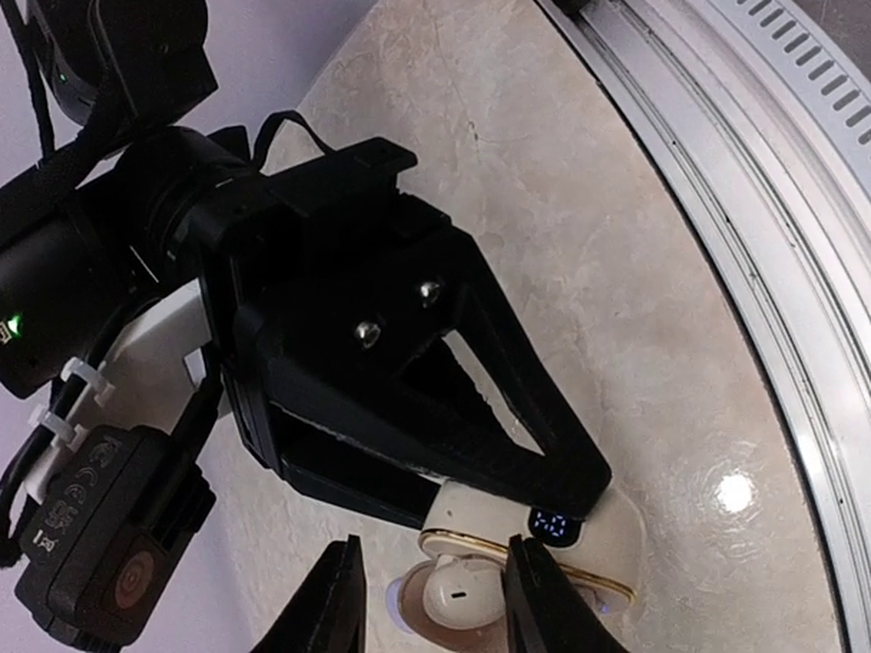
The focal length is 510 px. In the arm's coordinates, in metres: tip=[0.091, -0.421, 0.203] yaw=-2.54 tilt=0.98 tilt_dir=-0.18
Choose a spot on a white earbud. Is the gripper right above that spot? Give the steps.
White earbud: at (462, 595)
Going straight down, the gripper lands at: (463, 551)
Error right in the picture ≈ -0.002 m
Error up in the picture ≈ -0.012 m
Picture right, in the arm's axes = (cos(yaw), sin(yaw)) = (cos(-2.54), sin(-2.54)) = (-0.824, -0.566)
Picture up, in the arm's axes = (-sin(yaw), cos(yaw)) = (0.566, -0.824)
Move = error right × picture right + error up × picture up = -0.002 × (-0.824, -0.566) + (-0.012) × (0.566, -0.824) = (-0.005, 0.011) m
Target = tip + move = (0.091, -0.421) + (-0.005, 0.011) = (0.086, -0.410) m
Length of the move = √((-0.005)² + 0.011²) = 0.012 m
Lined up (within 0.02 m)? 0.012 < 0.02, so yes
